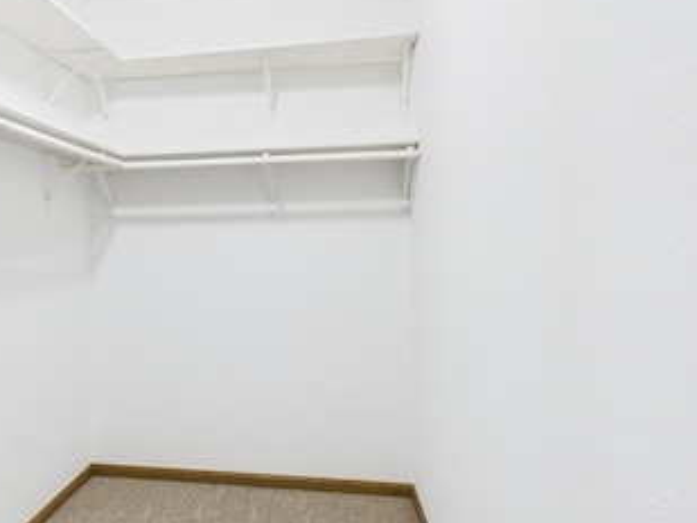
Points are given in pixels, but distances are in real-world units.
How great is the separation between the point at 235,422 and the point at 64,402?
859 mm

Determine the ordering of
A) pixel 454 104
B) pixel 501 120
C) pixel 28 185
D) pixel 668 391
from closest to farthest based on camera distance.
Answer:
1. pixel 668 391
2. pixel 501 120
3. pixel 454 104
4. pixel 28 185

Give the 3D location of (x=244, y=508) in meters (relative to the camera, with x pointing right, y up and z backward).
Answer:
(-0.50, -1.12, -2.84)

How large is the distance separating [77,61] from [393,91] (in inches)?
59.8

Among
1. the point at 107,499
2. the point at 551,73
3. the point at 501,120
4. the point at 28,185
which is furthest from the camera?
the point at 107,499

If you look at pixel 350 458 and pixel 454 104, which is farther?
pixel 350 458

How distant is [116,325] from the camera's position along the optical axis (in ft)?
10.00

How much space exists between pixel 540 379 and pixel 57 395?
7.47 ft

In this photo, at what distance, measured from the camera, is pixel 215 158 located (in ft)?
8.81

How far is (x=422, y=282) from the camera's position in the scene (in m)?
2.62

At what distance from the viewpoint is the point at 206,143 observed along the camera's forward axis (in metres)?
2.98

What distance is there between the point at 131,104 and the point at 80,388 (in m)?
1.50

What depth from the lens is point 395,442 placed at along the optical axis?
3.11 m

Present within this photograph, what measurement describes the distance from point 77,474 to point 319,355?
1349 millimetres

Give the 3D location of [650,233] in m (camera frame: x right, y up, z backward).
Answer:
(0.33, 0.04, -0.78)

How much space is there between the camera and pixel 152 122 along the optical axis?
9.80 ft

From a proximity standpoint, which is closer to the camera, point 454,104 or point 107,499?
point 454,104

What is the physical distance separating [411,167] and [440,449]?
123 centimetres

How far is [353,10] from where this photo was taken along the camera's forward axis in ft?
9.67

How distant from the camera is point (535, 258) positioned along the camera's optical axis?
3.90 feet

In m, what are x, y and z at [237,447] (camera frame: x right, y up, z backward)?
(-0.59, -0.93, -3.11)

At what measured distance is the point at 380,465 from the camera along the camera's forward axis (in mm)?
3124

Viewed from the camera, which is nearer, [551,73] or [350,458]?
[551,73]
